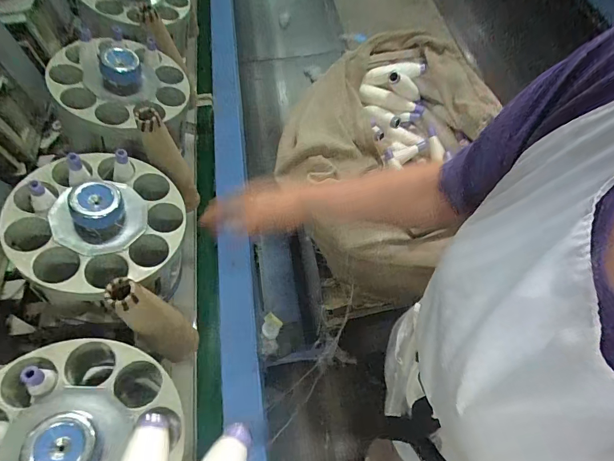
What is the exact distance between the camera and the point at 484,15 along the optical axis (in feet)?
2.467

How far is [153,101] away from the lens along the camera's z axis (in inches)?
28.20

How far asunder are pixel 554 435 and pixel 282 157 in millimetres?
567

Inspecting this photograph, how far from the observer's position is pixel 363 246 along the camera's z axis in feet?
2.090

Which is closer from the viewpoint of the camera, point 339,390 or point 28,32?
point 28,32

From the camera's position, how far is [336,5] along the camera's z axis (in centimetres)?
152.9

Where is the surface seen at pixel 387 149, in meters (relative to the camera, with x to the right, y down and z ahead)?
(0.173, -0.174, 0.803)

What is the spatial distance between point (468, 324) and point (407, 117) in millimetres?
643

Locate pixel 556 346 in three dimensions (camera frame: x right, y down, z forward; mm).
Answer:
(136, 63, 205)

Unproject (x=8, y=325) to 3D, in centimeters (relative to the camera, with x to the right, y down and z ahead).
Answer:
(-56.3, 17.9, 70.7)

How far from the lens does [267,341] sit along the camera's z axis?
1069 mm

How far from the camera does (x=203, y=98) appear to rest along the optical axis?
1.309 meters

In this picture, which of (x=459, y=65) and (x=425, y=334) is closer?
(x=425, y=334)

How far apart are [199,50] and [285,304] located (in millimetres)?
1068

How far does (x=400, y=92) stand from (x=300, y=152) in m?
0.271

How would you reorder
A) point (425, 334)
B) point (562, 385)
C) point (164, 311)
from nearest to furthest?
point (562, 385) → point (425, 334) → point (164, 311)

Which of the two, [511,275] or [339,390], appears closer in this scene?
[511,275]

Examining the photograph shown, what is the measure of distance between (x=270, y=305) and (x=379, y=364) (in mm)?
393

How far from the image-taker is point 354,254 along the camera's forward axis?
2.144 ft

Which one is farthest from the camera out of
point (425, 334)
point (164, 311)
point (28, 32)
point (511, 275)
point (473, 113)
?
point (28, 32)

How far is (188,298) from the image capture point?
1.033 meters

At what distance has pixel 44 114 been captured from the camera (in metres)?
0.866

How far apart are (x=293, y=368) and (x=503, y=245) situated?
93.5cm
